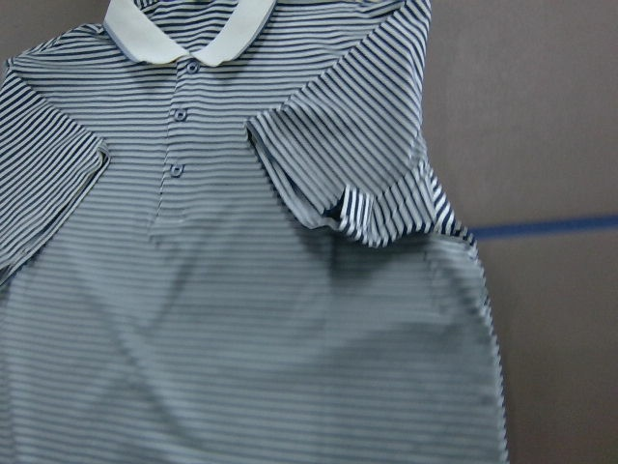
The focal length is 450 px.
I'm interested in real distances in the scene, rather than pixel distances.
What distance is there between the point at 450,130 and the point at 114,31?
323mm

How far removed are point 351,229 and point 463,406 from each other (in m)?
0.13

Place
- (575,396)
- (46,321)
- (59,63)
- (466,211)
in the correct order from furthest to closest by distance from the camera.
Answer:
(59,63) > (46,321) > (466,211) > (575,396)

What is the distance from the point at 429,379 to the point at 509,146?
173 mm

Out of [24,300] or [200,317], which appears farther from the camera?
[24,300]

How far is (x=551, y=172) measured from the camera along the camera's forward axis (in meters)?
0.31

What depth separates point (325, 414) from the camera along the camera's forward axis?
29.1cm

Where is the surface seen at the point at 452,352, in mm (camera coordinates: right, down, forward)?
(92, 79, 290)

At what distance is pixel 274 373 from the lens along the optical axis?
0.30m

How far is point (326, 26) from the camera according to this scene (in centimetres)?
38.4

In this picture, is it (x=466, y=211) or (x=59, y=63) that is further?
(x=59, y=63)

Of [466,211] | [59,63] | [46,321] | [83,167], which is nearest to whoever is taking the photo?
[466,211]

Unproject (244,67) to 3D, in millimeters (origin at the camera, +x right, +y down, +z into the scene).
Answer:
(-57, -143, 391)

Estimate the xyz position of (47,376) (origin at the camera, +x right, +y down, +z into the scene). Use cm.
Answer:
(-20.1, 11.2, 34.1)

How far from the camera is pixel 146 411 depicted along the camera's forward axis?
0.31 metres

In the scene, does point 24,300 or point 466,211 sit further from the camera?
point 24,300

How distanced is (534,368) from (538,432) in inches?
1.45

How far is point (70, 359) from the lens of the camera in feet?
1.12

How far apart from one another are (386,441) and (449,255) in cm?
12.8

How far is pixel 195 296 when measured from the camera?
333 mm

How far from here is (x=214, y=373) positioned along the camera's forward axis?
12.25 inches

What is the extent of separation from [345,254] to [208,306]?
0.353 feet

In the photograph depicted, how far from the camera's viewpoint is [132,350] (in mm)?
329
